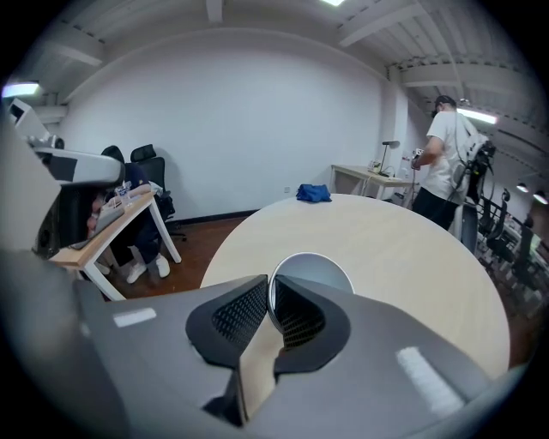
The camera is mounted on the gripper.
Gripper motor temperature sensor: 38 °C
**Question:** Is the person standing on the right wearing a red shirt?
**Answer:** No, the shirt is white.

**Question:** Which has more distance from the camera: the round beige table seen at [394, 235] or pixel [184, 267]?
**Answer:** pixel [184, 267]

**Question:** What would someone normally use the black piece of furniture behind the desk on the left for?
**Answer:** It is an office chair, normally used for sitting on at a desk.

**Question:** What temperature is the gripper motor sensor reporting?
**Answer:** The gripper motor sensor is reporting 38 °C.

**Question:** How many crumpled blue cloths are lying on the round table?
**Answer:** There is one crumpled blue cloth on the table.

**Question:** In three-dimensional space, how far apart are the round beige table seen at [394, 235] and pixel [162, 175]?
**Answer:** 1.98 m

